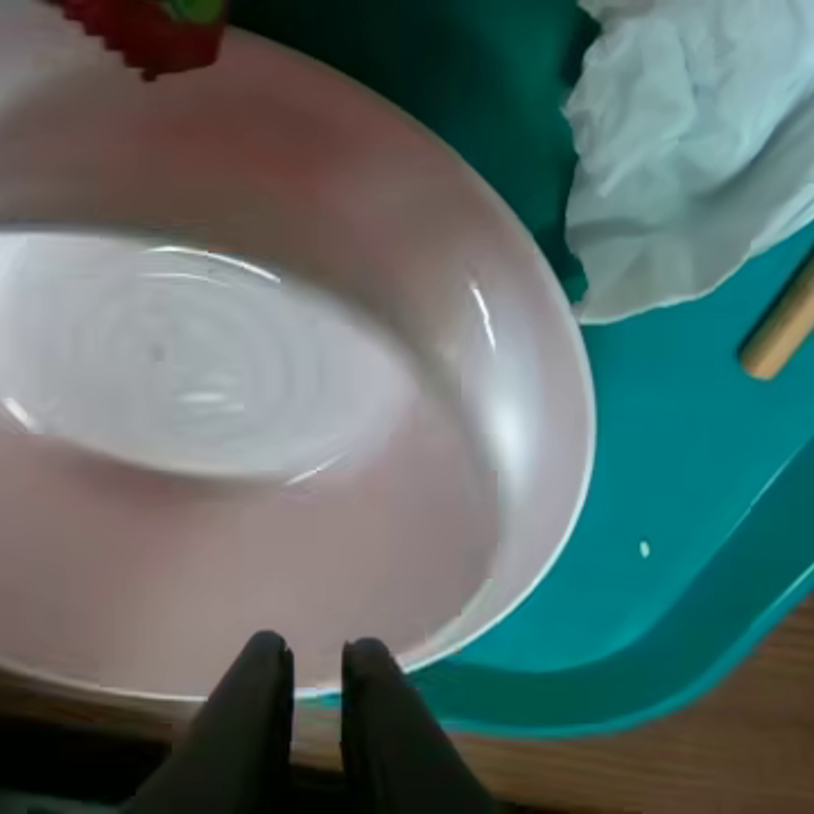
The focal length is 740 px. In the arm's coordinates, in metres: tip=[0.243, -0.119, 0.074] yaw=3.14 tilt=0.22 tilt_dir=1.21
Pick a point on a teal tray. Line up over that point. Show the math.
Teal tray: pixel (751, 473)
Going straight down, the gripper lands at: (342, 358)
Error right in the picture ≈ 0.097 m
Error up in the picture ≈ -0.032 m
Picture right, in the arm's axes = (cos(yaw), sin(yaw)) = (cos(3.14), sin(3.14)) = (-1.000, 0.002)
Picture up, in the arm's axes = (-sin(yaw), cos(yaw)) = (-0.002, -1.000)
Move = error right × picture right + error up × picture up = 0.097 × (-1.000, 0.002) + (-0.032) × (-0.002, -1.000) = (-0.097, 0.032) m
Target = tip + move = (0.243, -0.119) + (-0.097, 0.032) = (0.146, -0.087) m
Distance to move = √((-0.097)² + 0.032²) = 0.102 m
Lined up to begin with (within 0.02 m)? 0.102 ≥ 0.02, so no
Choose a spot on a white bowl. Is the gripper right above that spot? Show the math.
White bowl: pixel (107, 485)
Going straight down, the gripper lands at: (342, 358)
Error right in the picture ≈ -0.056 m
Error up in the picture ≈ -0.038 m
Picture right, in the arm's axes = (cos(yaw), sin(yaw)) = (cos(3.14), sin(3.14)) = (-1.000, 0.002)
Picture up, in the arm's axes = (-sin(yaw), cos(yaw)) = (-0.002, -1.000)
Move = error right × picture right + error up × picture up = -0.056 × (-1.000, 0.002) + (-0.038) × (-0.002, -1.000) = (0.056, 0.038) m
Target = tip + move = (0.243, -0.119) + (0.056, 0.038) = (0.299, -0.081) m
Distance to move = √(0.056² + 0.038²) = 0.068 m
Lined up (within 0.02 m)? 0.068 ≥ 0.02, so no
